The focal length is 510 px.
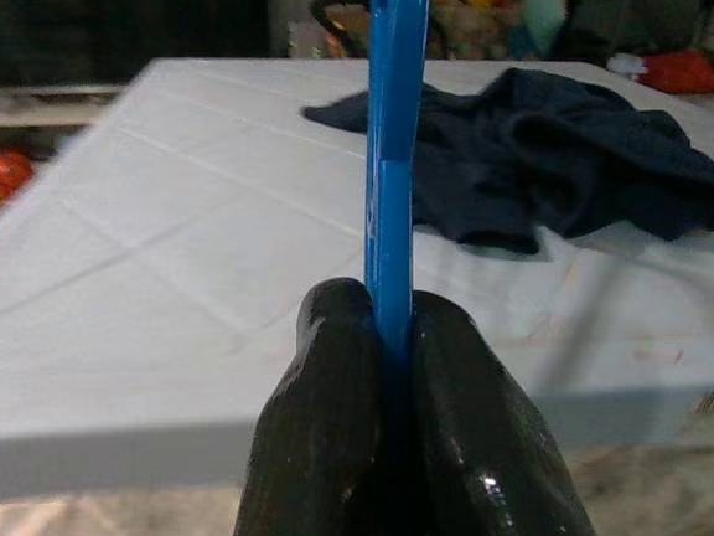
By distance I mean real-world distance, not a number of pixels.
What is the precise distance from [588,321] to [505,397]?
8.61 inches

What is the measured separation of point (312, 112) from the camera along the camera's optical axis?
0.539 meters

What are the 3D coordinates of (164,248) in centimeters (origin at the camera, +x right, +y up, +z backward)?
(-11.6, 1.2, -30.1)

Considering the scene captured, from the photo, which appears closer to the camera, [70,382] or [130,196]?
[70,382]

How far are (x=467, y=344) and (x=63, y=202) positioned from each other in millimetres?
363

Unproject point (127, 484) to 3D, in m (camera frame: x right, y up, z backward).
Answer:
(-0.092, -0.087, -0.199)

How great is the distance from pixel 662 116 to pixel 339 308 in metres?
0.356

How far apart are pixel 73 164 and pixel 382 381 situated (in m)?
0.432

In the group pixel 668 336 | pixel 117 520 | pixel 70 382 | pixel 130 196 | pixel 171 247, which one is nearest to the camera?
pixel 70 382

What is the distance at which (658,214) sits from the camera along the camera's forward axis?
0.327m

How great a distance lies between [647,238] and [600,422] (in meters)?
0.170

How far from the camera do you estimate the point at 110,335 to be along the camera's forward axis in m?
0.231

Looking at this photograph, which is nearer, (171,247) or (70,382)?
(70,382)

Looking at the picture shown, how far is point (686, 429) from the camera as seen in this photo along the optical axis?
0.228 m

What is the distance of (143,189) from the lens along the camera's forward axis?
377 millimetres

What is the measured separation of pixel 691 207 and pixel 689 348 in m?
0.119

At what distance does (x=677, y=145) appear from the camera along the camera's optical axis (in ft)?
1.052

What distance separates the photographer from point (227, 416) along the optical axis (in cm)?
19.4

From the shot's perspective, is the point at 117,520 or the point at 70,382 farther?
the point at 117,520

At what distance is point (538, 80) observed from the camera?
38.0cm

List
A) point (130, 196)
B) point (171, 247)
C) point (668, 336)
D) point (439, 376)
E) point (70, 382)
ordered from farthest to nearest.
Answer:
1. point (130, 196)
2. point (171, 247)
3. point (668, 336)
4. point (70, 382)
5. point (439, 376)

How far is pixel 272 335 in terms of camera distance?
23.5cm

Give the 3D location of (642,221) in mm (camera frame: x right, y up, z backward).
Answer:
(190, 31, -336)
